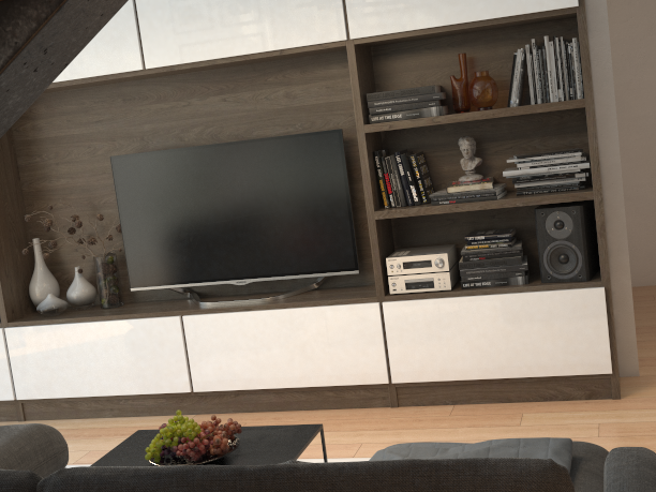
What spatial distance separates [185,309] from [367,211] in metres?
1.05

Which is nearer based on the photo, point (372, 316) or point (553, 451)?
point (553, 451)

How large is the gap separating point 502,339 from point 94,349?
6.66ft

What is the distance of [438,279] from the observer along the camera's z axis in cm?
428

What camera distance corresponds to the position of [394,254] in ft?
14.5

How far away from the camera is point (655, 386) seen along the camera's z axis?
424 cm

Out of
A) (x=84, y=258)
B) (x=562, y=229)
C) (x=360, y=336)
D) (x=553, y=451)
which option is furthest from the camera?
(x=84, y=258)

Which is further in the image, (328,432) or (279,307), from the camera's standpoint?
(279,307)

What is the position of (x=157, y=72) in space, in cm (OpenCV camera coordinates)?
(-80, -82, 447)

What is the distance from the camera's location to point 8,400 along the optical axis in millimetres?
4991

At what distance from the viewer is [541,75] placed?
13.4 feet

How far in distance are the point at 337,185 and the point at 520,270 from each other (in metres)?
0.95

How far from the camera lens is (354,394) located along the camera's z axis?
4479mm

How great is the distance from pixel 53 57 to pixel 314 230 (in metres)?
3.67

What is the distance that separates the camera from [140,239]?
4842 millimetres

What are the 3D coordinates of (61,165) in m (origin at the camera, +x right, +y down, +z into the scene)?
(-1.41, -0.43, 5.05)

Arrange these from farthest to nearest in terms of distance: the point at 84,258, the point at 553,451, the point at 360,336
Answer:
the point at 84,258 > the point at 360,336 > the point at 553,451

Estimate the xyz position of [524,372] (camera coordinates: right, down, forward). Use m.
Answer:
(0.87, 0.56, 4.21)

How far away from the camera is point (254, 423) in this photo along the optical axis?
4462 mm

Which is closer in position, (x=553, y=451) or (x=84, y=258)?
(x=553, y=451)

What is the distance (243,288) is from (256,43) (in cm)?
128

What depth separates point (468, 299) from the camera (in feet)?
13.8

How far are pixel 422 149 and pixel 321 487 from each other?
3.54 meters
